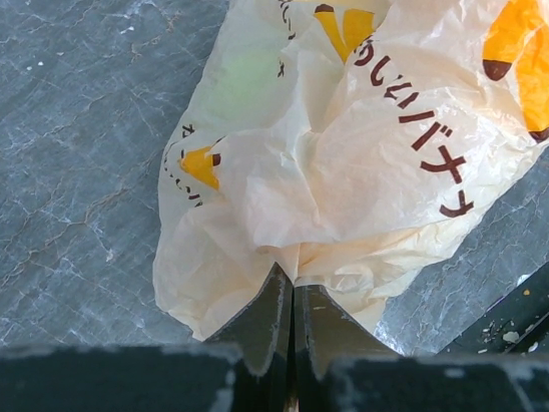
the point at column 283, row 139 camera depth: 12.0 centimetres
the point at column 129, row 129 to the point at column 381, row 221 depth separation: 17.1 centimetres
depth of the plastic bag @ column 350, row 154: 11.4 centimetres
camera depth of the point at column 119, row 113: 27.9 centimetres
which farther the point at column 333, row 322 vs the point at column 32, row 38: the point at column 32, row 38
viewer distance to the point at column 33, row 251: 25.4 centimetres
